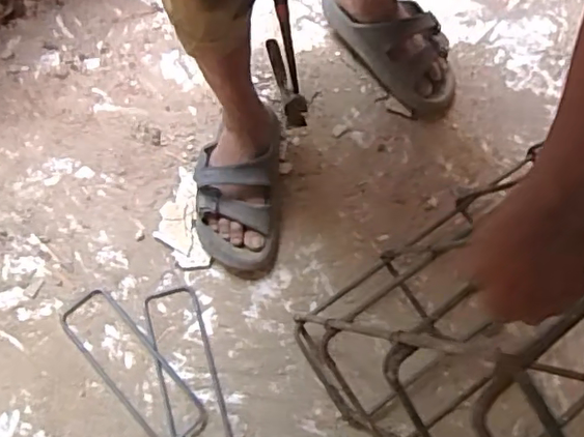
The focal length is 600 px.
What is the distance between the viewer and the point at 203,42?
0.652 meters

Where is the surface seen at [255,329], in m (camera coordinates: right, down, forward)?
(-0.052, 0.157, 0.850)

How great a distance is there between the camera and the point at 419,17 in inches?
37.89

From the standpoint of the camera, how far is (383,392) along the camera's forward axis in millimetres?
845

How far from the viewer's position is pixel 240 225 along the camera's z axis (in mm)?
861

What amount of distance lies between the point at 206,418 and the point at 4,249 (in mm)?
389

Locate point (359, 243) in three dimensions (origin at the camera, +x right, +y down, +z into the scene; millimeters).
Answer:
(99, 38, 904)

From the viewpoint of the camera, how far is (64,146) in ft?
3.098

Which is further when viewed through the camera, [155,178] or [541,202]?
[155,178]

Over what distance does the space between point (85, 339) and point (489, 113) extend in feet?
2.407

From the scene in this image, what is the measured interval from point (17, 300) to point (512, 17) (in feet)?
3.155

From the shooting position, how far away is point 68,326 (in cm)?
82.6

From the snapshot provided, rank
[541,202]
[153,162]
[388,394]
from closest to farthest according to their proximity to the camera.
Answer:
1. [541,202]
2. [388,394]
3. [153,162]

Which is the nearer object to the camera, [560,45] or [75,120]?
[75,120]

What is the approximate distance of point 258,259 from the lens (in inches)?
34.12

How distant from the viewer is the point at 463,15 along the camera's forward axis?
109.9 cm

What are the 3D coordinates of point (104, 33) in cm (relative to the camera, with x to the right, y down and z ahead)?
(-32.9, -32.4, 103.0)

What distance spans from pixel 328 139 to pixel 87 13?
487 millimetres

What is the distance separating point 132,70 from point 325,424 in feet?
2.097

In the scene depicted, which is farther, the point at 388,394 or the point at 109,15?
the point at 109,15

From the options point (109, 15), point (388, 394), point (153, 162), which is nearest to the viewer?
point (388, 394)

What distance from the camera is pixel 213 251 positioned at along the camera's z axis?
0.864 metres

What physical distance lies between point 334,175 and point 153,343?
0.380m
